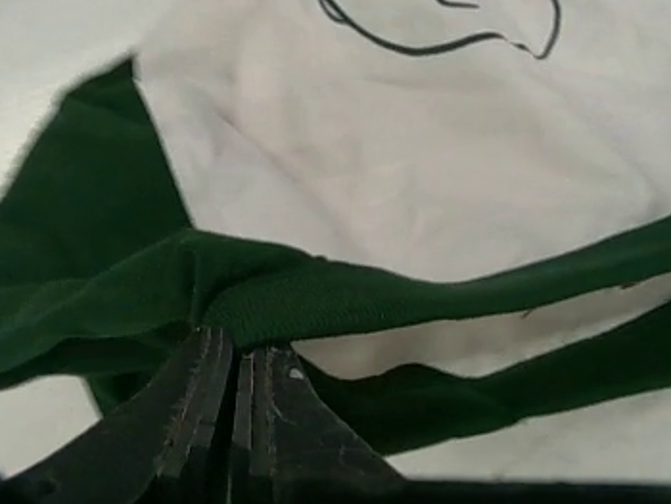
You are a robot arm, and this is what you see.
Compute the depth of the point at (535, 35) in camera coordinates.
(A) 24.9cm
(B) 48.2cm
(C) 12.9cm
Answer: (A)
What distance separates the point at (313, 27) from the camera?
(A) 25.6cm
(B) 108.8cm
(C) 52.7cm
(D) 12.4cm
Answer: (A)
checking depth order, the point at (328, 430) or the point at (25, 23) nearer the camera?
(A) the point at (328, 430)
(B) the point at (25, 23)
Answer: (A)
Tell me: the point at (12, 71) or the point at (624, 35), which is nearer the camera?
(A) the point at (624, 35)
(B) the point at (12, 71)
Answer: (A)
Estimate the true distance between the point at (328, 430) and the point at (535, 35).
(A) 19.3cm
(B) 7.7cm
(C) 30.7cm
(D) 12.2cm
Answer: (A)
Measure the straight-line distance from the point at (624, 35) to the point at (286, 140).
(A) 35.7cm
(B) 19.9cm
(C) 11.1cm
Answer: (C)
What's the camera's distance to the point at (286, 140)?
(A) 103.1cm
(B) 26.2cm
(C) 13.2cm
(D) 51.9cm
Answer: (B)
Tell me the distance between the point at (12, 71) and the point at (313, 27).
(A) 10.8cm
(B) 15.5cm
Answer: (B)
